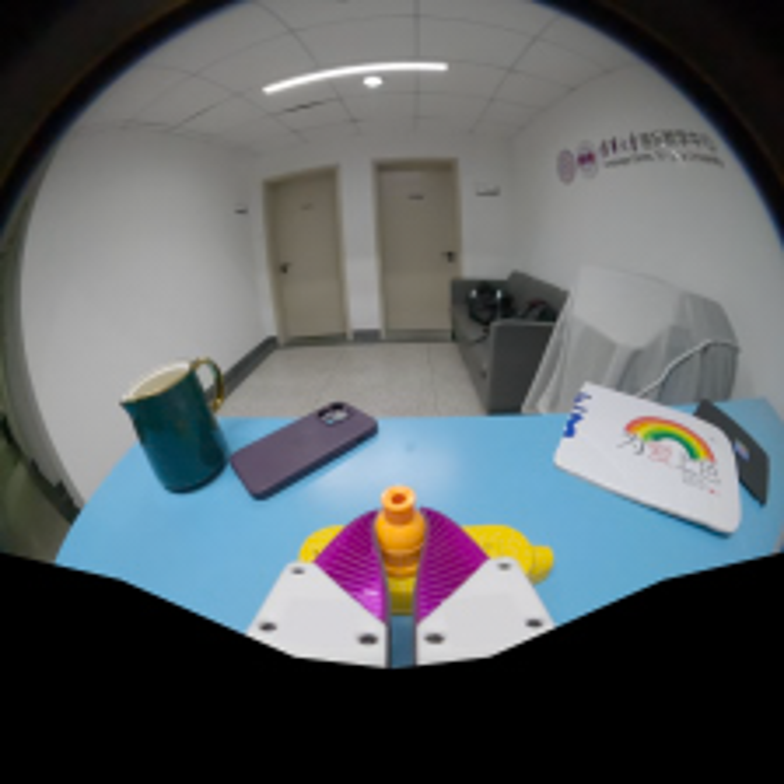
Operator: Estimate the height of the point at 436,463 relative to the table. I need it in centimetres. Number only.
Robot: 0.0
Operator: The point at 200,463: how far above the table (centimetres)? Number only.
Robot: 3.1
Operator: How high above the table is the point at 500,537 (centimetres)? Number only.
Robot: 3.2
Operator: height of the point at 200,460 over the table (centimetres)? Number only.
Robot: 3.3
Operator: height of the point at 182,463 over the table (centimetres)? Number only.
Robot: 4.0
